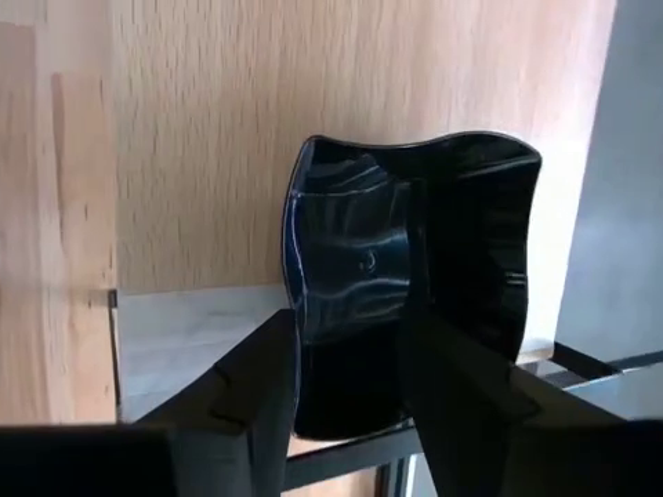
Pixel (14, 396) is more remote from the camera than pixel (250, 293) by 0.098 metres.
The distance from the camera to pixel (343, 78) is 0.149 metres.
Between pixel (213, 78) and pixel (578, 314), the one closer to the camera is pixel (213, 78).
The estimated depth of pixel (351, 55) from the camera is 0.148 metres.
